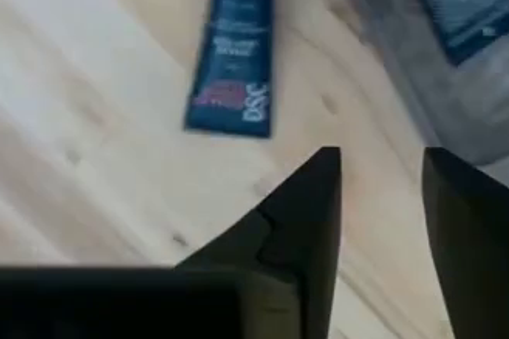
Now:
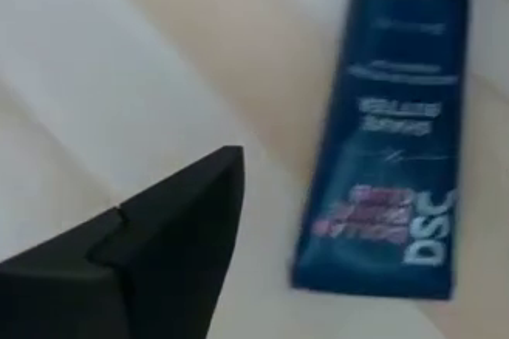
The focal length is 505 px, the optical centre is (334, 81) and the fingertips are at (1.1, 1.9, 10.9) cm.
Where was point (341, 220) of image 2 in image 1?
[210, 97]
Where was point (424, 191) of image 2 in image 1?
[250, 83]
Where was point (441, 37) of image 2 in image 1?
[256, 11]
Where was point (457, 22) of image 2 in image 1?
[262, 0]
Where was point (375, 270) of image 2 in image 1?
[228, 123]
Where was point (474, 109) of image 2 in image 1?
[280, 37]
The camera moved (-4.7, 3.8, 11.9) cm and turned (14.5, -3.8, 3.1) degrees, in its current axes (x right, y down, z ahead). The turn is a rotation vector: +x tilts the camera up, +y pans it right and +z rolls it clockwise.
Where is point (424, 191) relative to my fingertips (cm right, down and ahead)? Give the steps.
In image 1: (250, 83)
Lens distortion: small
With the camera's turn undone = (250, 83) rotated by (-14.5, 3.8, -3.1) degrees = (286, 217)
Parallax in x = 286 - 424 = -138 px
Pixels from centre = 286 - 334 = -48 px
Depth = (focal length * move right - pixels from centre * move ahead) / parallax = (505 * (-4.7) - (-48) * 11.9) / (-138) = (-2373.5 - (-571.2)) / (-138) = -1802.3 / (-138) = 13.1 cm
Right of the camera = (x - centre x) * depth / focal length = (424 - 334) * 13.1 / 505 = 2.3 cm
Down from the camera = (y - centre y) * depth / focal length = (191 - 81) * 13.1 / 505 = 2.9 cm
From the fingertips = (right, down, depth) - fingertips = (2.3, 2.9, 13.1) - (1.1, 1.9, 10.9) = (1.2, 1.0, 2.2) cm
If I closed now, would that point be between the fingertips? no
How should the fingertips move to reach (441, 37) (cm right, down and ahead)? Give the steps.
In image 1: (256, 11)
Lens distortion: small
With the camera's turn undone = (256, 11) rotated by (-14.5, 3.8, -3.1) degrees = (290, 143)
Parallax in x = 290 - 441 = -151 px
Pixels from centre = 290 - 334 = -44 px
Depth = (focal length * move right - pixels from centre * move ahead) / parallax = (505 * (-4.7) - (-44) * 11.9) / (-151) = (-2373.5 - (-523.6)) / (-151) = -1849.9 / (-151) = 12.3 cm
Right of the camera = (x - centre x) * depth / focal length = (441 - 334) * 12.3 / 505 = 2.6 cm
Down from the camera = (y - centre y) * depth / focal length = (37 - 81) * 12.3 / 505 = -1.1 cm
From the fingertips = (right, down, depth) - fingertips = (2.6, -1.1, 12.3) - (1.1, 1.9, 10.9) = (1.5, -3.0, 1.4) cm
If I closed now, would that point be between the fingertips? no
